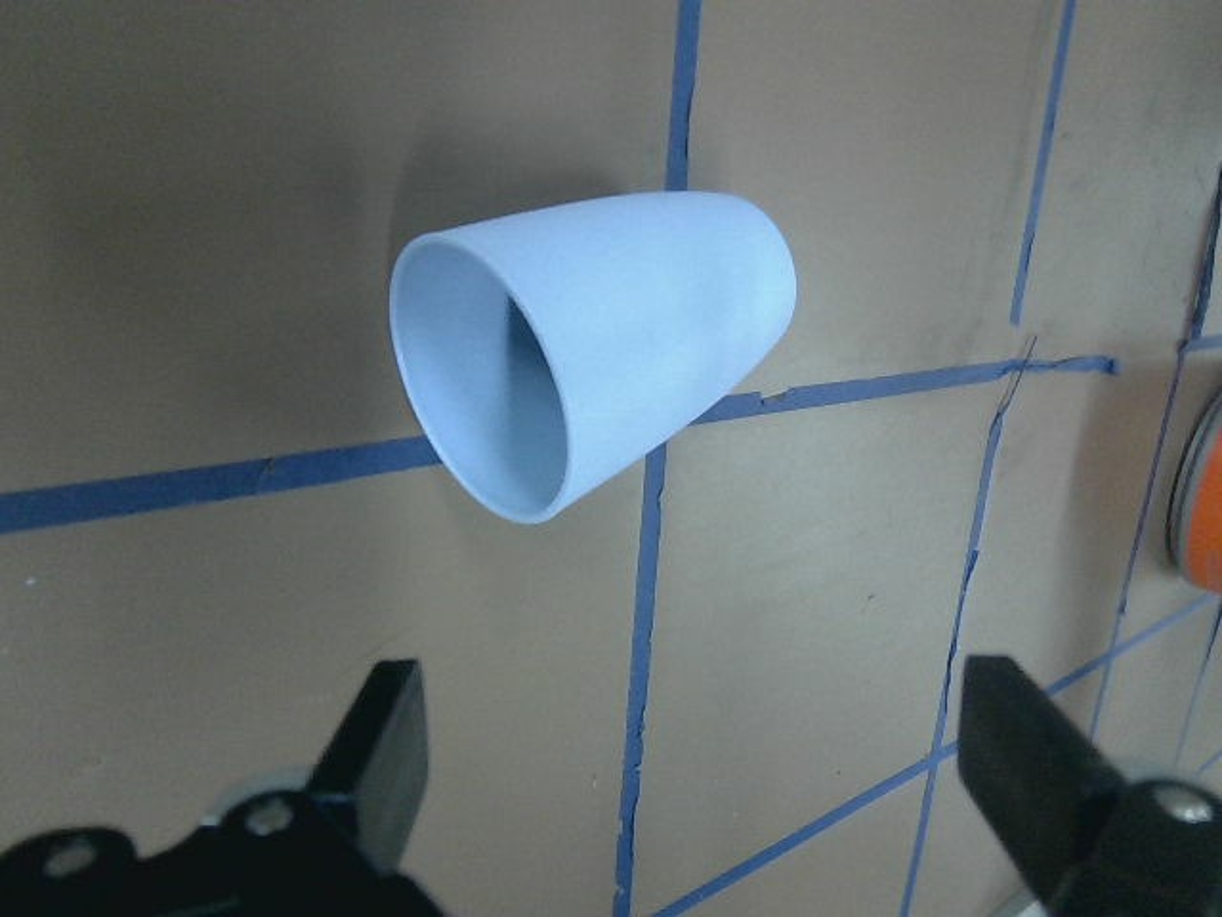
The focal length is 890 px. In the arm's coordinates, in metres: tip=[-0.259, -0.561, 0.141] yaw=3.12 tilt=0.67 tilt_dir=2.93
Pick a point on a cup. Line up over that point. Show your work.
Cup: at (566, 335)
Spot straight below the gripper: (384, 472)
Error right in the picture ≈ 0.019 m
Error up in the picture ≈ 0.048 m
Picture right, in the arm's axes = (cos(yaw), sin(yaw)) = (cos(3.12), sin(3.12)) = (-1.000, 0.022)
Picture up, in the arm's axes = (-sin(yaw), cos(yaw)) = (-0.022, -1.000)
Move = error right × picture right + error up × picture up = 0.019 × (-1.000, 0.022) + 0.048 × (-0.022, -1.000) = (-0.020, -0.048) m
New position = tip + move = (-0.259, -0.561) + (-0.020, -0.048) = (-0.279, -0.609) m
Length of the move = √((-0.020)² + (-0.048)²) = 0.052 m
Lined up before moving (within 0.02 m)? 0.052 ≥ 0.02, so no
